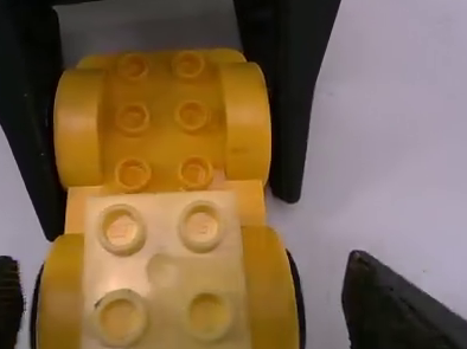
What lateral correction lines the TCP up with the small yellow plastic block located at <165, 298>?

left 0.3 centimetres

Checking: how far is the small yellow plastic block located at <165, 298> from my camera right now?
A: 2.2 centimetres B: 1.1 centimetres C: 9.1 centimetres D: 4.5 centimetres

C

